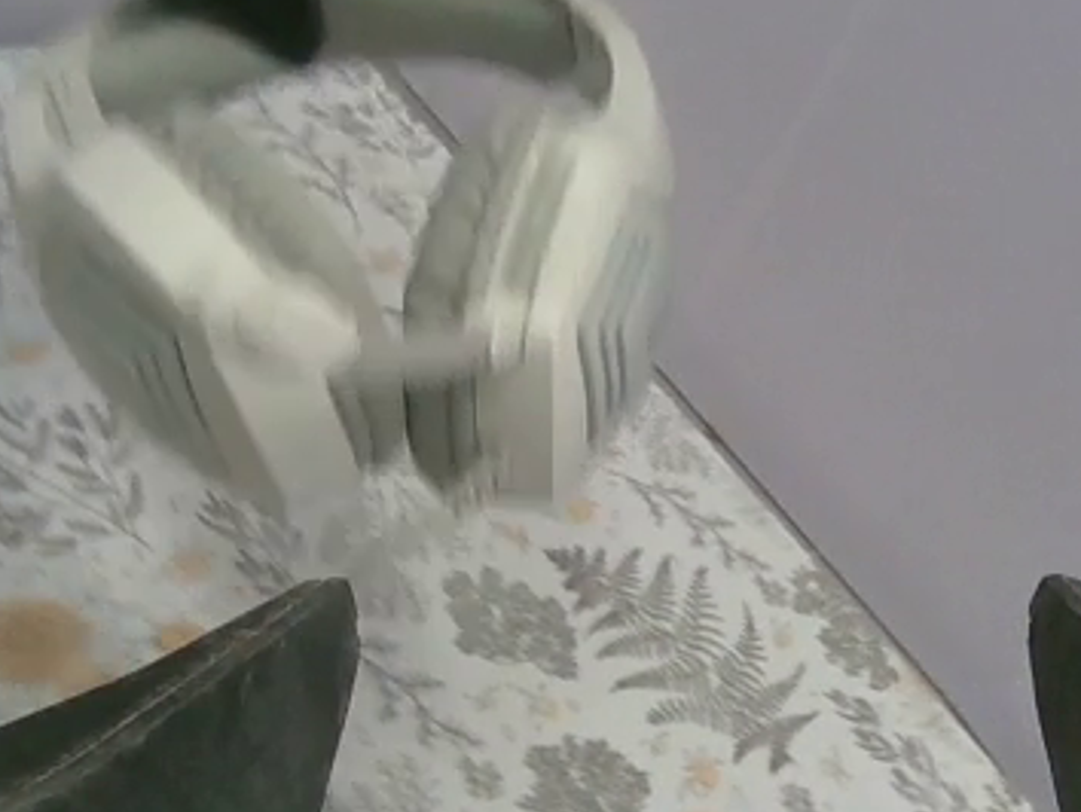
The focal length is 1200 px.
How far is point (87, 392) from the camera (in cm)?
55.2
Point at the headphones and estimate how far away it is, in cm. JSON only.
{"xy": [206, 294], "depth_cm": 25.8}
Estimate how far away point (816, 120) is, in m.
0.636
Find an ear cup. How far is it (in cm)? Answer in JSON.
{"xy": [267, 209], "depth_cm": 28.0}
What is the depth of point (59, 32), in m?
0.739
